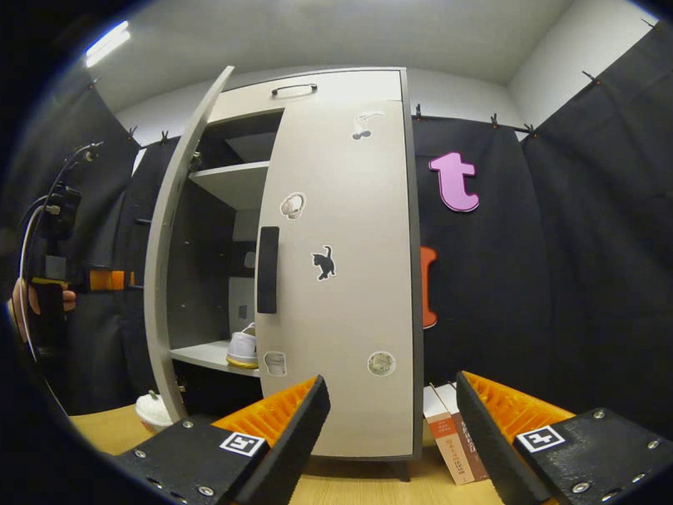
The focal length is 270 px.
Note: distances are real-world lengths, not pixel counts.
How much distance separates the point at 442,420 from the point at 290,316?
0.306 meters

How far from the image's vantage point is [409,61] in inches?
57.51

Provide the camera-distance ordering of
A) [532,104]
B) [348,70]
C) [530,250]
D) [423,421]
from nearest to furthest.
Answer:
1. [423,421]
2. [348,70]
3. [530,250]
4. [532,104]

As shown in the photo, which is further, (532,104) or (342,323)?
(532,104)

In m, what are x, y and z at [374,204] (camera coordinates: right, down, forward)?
(0.061, -0.089, 0.423)

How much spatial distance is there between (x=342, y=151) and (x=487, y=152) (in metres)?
0.791

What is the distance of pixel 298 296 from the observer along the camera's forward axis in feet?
1.320

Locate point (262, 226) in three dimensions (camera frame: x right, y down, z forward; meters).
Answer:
(-0.115, -0.044, 0.396)

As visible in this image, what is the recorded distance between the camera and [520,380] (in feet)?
2.101

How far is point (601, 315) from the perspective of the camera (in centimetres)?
44.7

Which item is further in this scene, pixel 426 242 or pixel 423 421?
pixel 426 242

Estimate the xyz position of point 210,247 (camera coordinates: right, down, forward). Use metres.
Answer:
(-0.366, -0.015, 0.702)

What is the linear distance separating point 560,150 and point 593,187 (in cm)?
25.2

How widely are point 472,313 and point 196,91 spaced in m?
2.400

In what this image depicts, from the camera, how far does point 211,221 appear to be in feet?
2.314

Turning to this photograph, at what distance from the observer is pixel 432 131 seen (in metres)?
0.957

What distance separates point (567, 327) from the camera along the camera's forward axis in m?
0.575

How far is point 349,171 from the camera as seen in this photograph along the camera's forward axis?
44.3cm

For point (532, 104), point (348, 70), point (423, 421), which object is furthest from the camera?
point (532, 104)

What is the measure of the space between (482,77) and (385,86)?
177.4 centimetres

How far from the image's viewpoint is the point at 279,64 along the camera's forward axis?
1542mm

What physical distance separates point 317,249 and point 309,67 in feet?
6.542

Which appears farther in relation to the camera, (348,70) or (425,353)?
(425,353)
